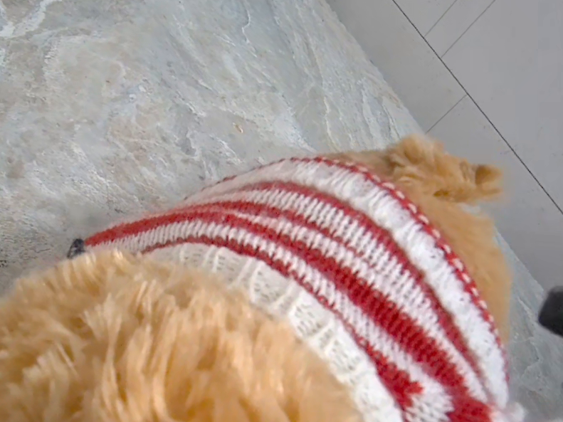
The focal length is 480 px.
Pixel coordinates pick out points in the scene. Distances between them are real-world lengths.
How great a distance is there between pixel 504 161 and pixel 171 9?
0.47 metres

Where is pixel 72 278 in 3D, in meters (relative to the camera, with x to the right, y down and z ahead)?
(-0.045, 0.013, 0.095)

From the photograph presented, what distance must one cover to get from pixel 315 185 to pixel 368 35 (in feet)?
2.34

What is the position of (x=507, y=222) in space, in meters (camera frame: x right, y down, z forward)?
(0.288, 0.024, 0.724)

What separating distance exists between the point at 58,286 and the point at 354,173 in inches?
3.86

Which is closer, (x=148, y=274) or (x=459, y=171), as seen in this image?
(x=148, y=274)

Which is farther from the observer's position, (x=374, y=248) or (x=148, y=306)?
(x=374, y=248)

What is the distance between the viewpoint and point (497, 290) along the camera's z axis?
15.9 cm

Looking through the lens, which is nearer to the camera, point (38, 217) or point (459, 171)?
point (459, 171)

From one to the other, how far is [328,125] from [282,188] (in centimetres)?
42.1

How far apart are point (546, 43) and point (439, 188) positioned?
600 millimetres

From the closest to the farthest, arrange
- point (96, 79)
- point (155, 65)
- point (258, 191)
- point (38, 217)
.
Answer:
1. point (258, 191)
2. point (38, 217)
3. point (96, 79)
4. point (155, 65)

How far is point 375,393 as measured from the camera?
0.361ft

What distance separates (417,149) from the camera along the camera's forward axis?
0.603ft

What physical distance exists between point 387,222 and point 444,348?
3.5 cm

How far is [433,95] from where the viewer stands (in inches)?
30.40

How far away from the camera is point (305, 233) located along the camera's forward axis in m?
0.14

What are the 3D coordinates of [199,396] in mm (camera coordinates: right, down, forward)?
(-12, 26, 69)

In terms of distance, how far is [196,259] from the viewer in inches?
4.67

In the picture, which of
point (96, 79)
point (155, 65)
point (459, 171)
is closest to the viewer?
point (459, 171)

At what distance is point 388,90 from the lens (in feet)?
2.40

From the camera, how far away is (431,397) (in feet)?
0.39

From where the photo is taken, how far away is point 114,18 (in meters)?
0.44
